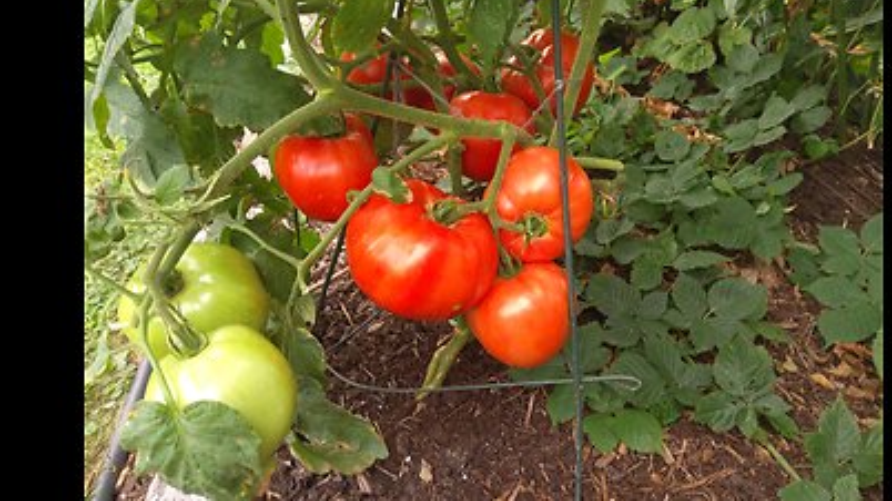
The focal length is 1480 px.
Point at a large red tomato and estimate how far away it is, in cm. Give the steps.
Location: (420, 256)
Edges: (347, 231), (493, 280)
Size in pixels = sqrt((493 - 347)**2 + (280 - 231)**2) = 154 px
Real size ~ 9.3 cm
Distance = focal length * real size / size in pixels = 1480 * 9.3 / 154 = 89.4 cm
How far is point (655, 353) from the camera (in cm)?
103.4
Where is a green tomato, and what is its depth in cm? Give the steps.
Location: (236, 382)
Edges: (163, 358), (294, 402)
Size in pixels = sqrt((294 - 163)**2 + (402 - 358)**2) = 138 px
Real size ~ 7.5 cm
Distance = focal length * real size / size in pixels = 1480 * 7.5 / 138 = 80.4 cm
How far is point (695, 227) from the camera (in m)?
1.157
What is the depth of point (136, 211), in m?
0.826
